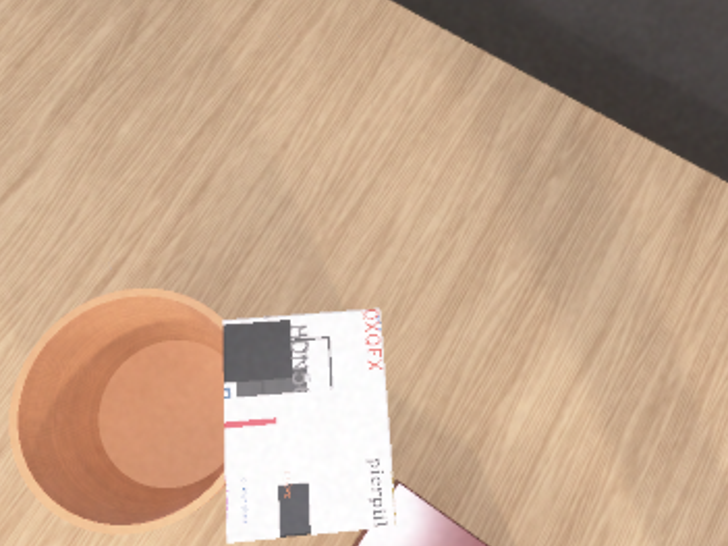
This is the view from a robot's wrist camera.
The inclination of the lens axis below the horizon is 76°.
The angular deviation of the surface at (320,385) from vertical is 90°.
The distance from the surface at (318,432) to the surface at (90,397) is 11.1 inches.
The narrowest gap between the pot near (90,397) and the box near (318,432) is 0.5 inches.
